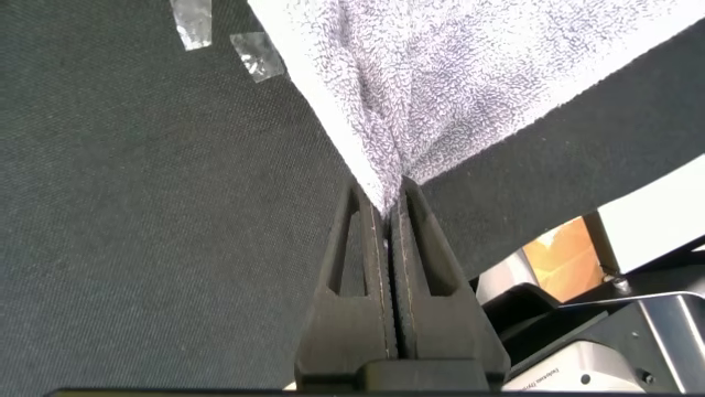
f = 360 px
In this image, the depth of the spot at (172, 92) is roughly 19.0 centimeters.
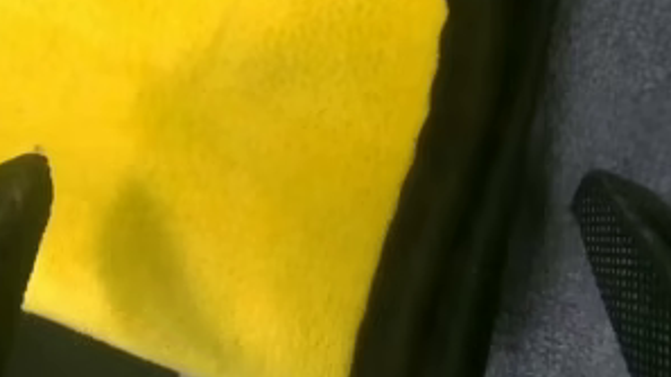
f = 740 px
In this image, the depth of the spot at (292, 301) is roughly 14.1 centimeters.
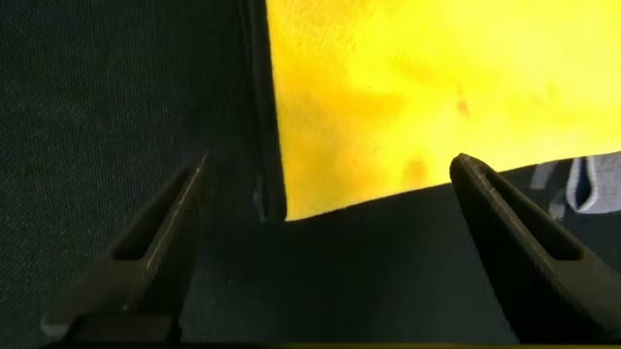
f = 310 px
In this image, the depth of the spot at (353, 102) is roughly 16.4 centimeters.
